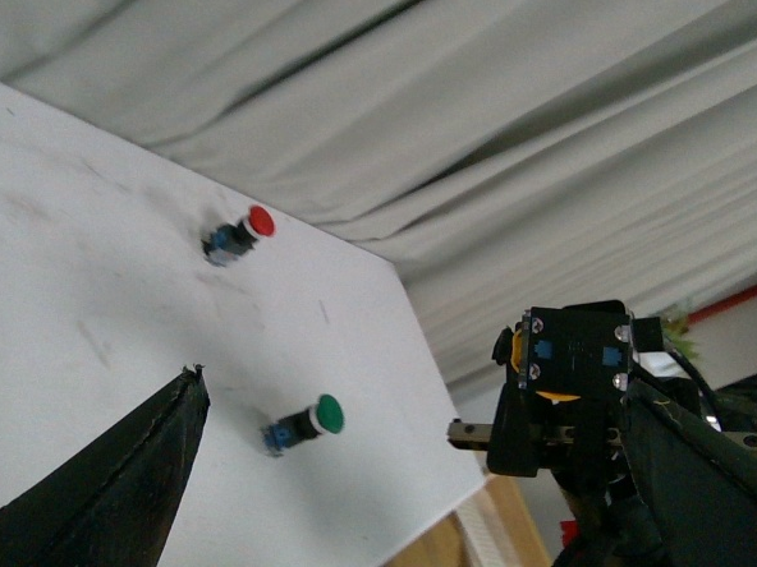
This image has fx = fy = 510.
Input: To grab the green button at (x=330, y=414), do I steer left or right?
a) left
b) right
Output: a)
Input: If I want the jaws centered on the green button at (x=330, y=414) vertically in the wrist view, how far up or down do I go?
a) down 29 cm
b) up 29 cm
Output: a)
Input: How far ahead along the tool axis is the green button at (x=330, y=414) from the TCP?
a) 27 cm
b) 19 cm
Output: a)
